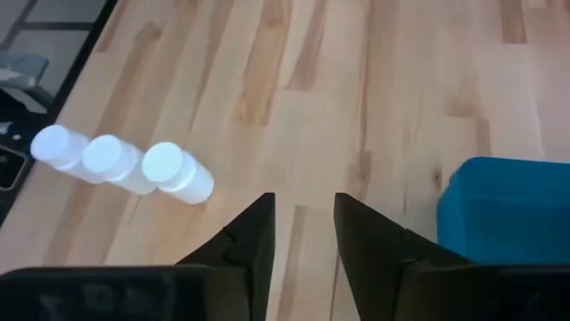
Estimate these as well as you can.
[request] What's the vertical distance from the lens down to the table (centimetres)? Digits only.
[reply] 27.8
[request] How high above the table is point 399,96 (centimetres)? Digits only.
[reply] 0.0
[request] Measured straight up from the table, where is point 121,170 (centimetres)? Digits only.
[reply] 5.8
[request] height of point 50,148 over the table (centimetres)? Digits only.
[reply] 7.1
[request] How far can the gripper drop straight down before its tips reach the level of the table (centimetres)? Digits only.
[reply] 16.9
